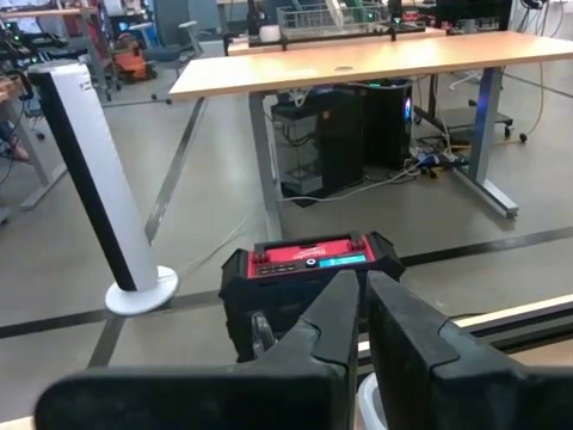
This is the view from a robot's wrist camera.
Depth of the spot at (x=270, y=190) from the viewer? 2.00 metres.
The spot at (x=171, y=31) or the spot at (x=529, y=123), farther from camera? The spot at (x=171, y=31).
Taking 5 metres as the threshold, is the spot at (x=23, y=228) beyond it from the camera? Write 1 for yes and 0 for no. 0
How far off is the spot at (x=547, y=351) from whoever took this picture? 0.27 metres.
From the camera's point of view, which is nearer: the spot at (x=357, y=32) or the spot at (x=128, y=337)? The spot at (x=128, y=337).
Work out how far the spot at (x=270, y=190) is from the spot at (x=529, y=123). 2.27 metres.
